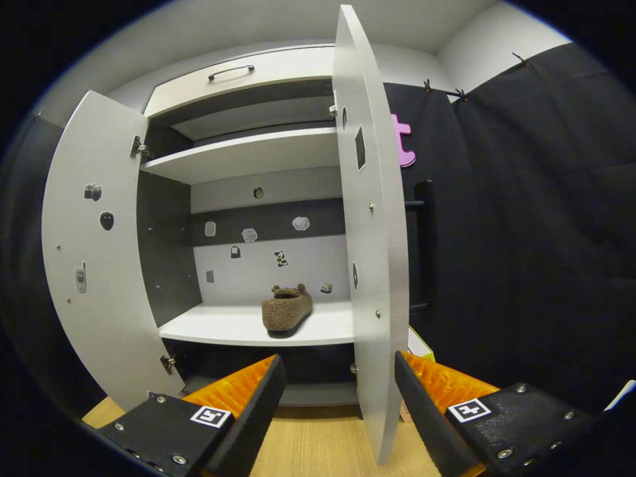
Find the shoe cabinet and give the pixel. (260, 160)
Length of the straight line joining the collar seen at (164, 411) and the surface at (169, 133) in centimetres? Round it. I can't find the collar in this picture.
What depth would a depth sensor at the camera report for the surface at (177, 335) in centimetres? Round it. ~42 cm.
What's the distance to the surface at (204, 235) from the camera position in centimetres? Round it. ~70 cm.
